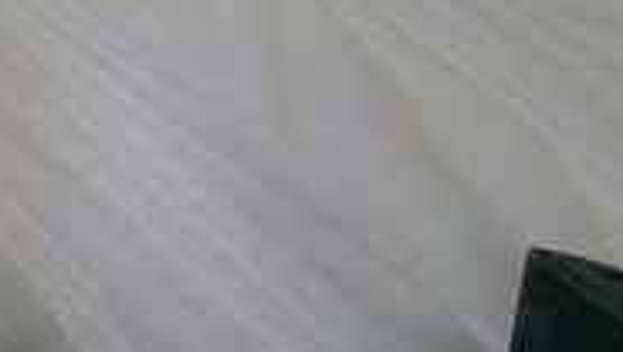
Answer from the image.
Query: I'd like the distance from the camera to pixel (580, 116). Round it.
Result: 6 inches.
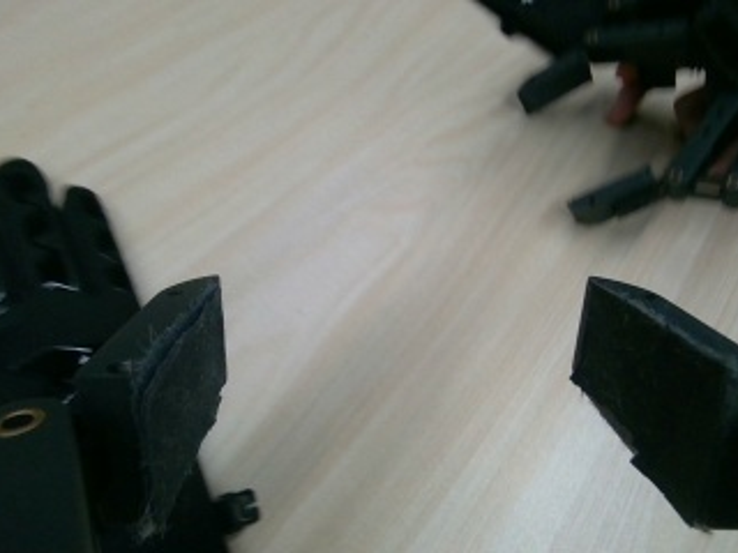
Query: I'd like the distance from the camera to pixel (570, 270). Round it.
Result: 10 inches.
